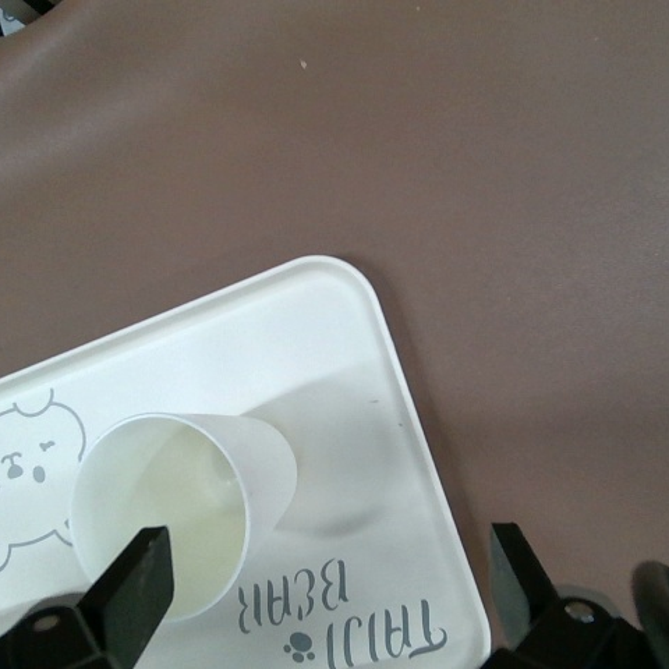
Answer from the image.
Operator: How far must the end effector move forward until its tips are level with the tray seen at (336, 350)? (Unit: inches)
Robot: 4.5
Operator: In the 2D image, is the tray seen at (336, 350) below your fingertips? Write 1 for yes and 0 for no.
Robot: 0
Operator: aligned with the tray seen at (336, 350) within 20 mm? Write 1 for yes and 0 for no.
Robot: 0
